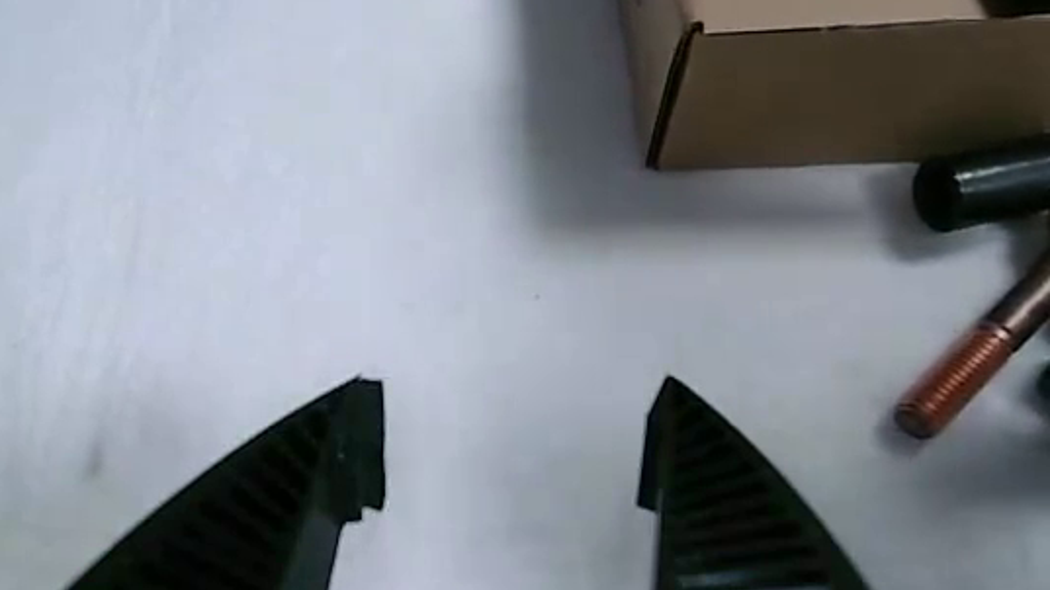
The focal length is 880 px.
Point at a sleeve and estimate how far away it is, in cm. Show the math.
Pixel: (982, 184)
Edge pixels: (977, 152), (991, 221)
Size in the image = sqrt((991 - 977)**2 + (221 - 152)**2) = 70 px
Actual size ~ 1.6 cm
Depth = focal length * actual size / size in the image = 880 * 1.6 / 70 = 20.1 cm
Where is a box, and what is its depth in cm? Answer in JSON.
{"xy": [816, 94], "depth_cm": 19.9}
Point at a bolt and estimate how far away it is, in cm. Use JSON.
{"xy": [972, 358], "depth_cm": 19.0}
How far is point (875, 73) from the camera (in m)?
0.193
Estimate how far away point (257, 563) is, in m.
0.094
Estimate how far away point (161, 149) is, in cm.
23.9
